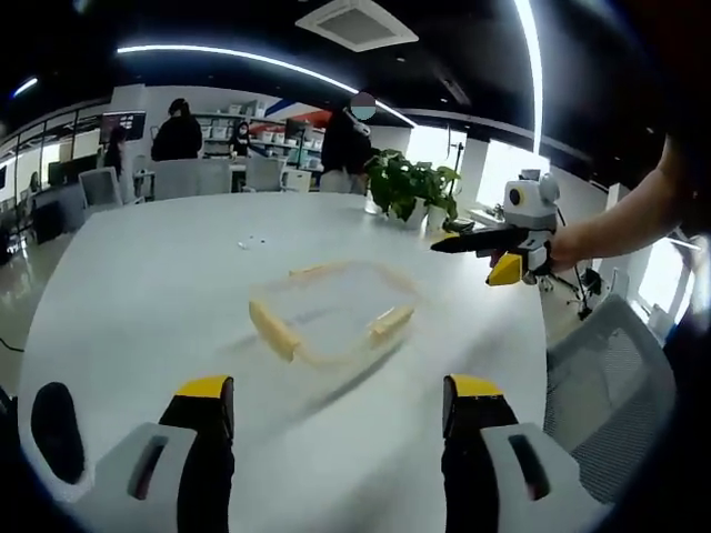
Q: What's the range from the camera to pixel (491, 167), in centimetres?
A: 461.4
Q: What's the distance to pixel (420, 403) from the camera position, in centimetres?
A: 20.1
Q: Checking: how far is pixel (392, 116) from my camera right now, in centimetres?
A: 544.8
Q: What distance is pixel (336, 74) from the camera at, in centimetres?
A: 384.1
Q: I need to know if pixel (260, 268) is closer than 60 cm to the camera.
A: Yes.
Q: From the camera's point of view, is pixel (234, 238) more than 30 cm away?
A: Yes.
